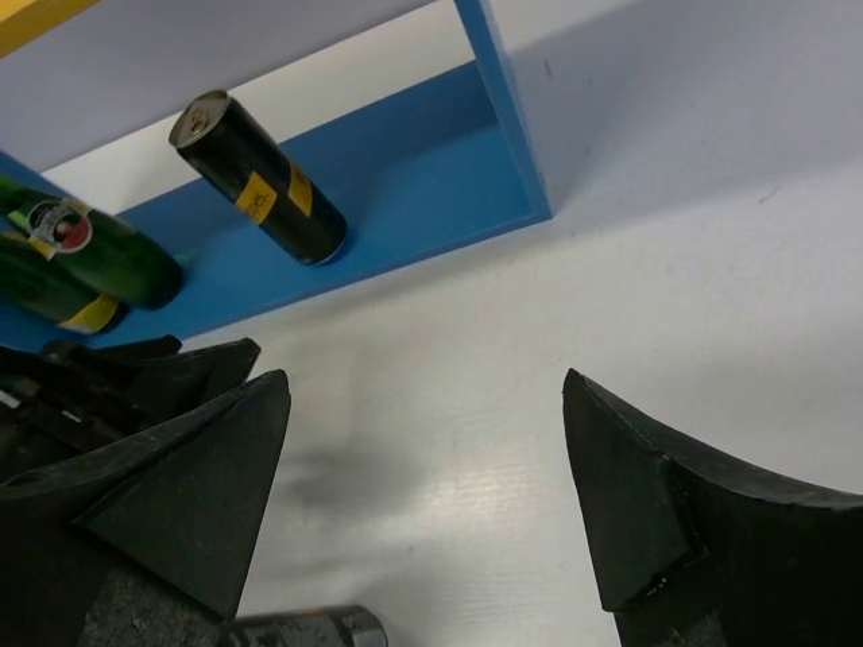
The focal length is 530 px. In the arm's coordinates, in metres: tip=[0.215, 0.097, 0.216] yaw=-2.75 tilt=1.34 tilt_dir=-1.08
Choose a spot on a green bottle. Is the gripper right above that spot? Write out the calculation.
Green bottle: at (95, 245)
Going straight down, the gripper lands at: (566, 487)
Error right in the picture ~ -0.360 m
Error up in the picture ~ 0.200 m
Picture right, in the arm's axes = (cos(yaw), sin(yaw)) = (cos(-2.75), sin(-2.75)) = (-0.924, -0.382)
Picture up, in the arm's axes = (-sin(yaw), cos(yaw)) = (0.382, -0.924)
Move = error right * picture right + error up * picture up = -0.360 * (-0.924, -0.382) + 0.200 * (0.382, -0.924) = (0.409, -0.047) m
Goal = tip + move = (0.215, 0.097) + (0.409, -0.047) = (0.624, 0.050) m
Distance to move = sqrt(0.409**2 + (-0.047)**2) = 0.412 m
Lined up (within 0.02 m)? 0.412 >= 0.02, so no
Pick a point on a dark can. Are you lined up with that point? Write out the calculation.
Dark can: at (213, 135)
Going straight down, the gripper lands at: (566, 487)
Error right in the picture ~ -0.181 m
Error up in the picture ~ 0.210 m
Picture right, in the arm's axes = (cos(yaw), sin(yaw)) = (cos(-2.75), sin(-2.75)) = (-0.924, -0.382)
Picture up, in the arm's axes = (-sin(yaw), cos(yaw)) = (0.382, -0.924)
Move = error right * picture right + error up * picture up = -0.181 * (-0.924, -0.382) + 0.210 * (0.382, -0.924) = (0.247, -0.125) m
Goal = tip + move = (0.215, 0.097) + (0.247, -0.125) = (0.462, -0.028) m
Distance to move = sqrt(0.247**2 + (-0.125)**2) = 0.277 m
Lined up (within 0.02 m)? 0.277 >= 0.02, so no
